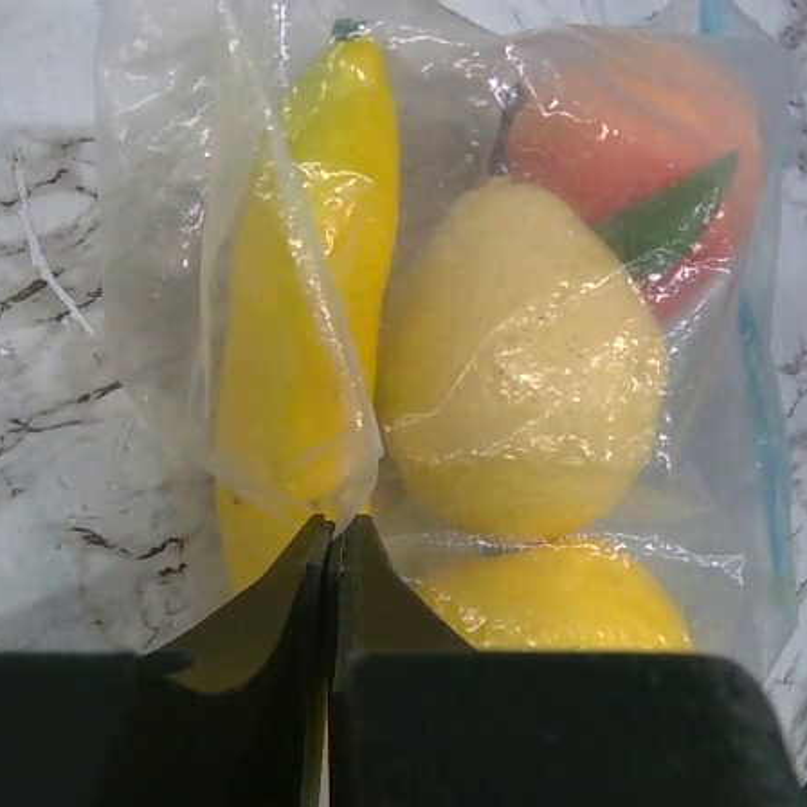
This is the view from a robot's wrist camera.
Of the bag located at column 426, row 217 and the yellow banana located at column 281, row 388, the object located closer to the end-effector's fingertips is the yellow banana.
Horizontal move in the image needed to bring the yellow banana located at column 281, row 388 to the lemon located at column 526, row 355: right.
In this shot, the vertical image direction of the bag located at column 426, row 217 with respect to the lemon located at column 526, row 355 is up.
